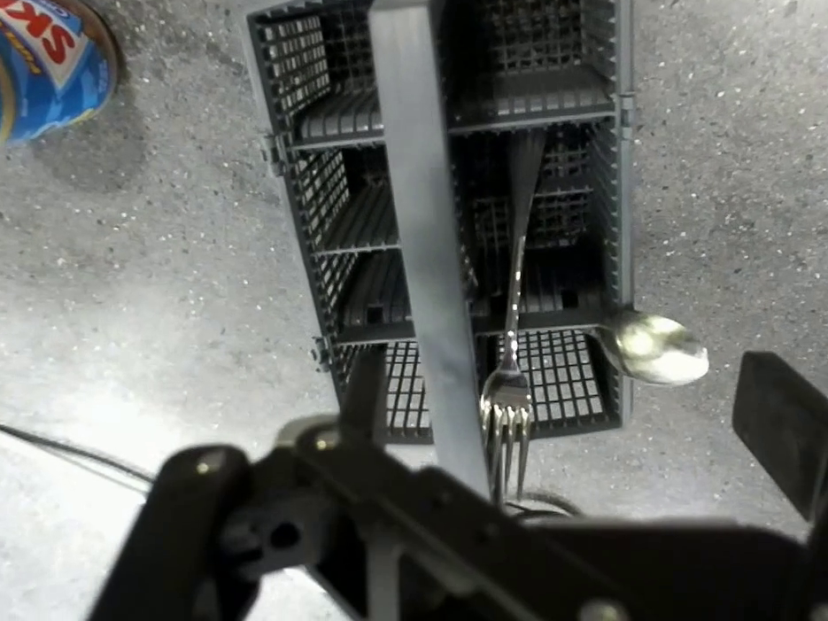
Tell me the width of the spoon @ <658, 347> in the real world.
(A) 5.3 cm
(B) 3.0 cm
B
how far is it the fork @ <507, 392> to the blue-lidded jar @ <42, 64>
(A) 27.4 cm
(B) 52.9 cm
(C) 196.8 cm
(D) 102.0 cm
A
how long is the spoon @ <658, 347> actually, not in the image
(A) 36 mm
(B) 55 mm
B
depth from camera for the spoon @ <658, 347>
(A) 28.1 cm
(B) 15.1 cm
A
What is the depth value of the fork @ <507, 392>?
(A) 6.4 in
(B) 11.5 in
B
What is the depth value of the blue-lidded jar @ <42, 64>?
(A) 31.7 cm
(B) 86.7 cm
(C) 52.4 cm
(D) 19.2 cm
A
